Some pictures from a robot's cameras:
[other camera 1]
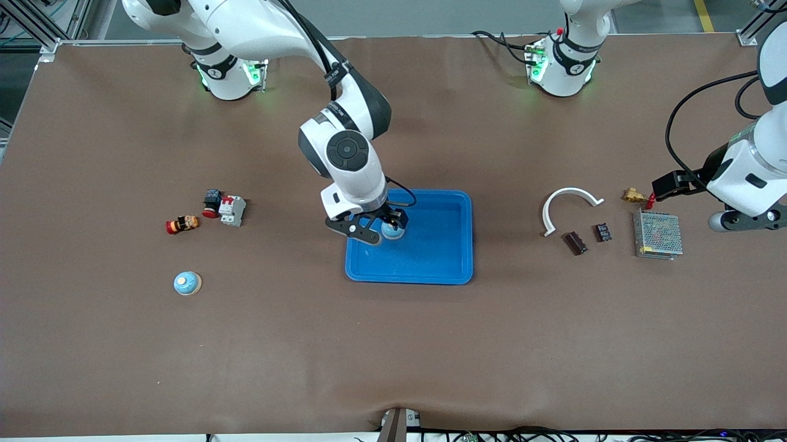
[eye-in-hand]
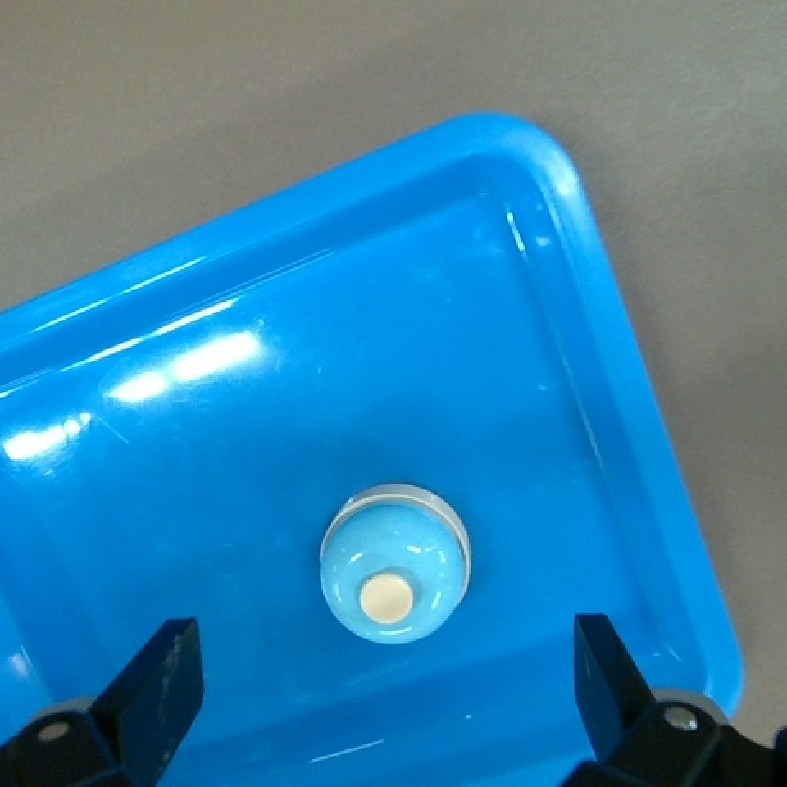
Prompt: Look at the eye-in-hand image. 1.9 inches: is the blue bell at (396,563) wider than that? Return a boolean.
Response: true

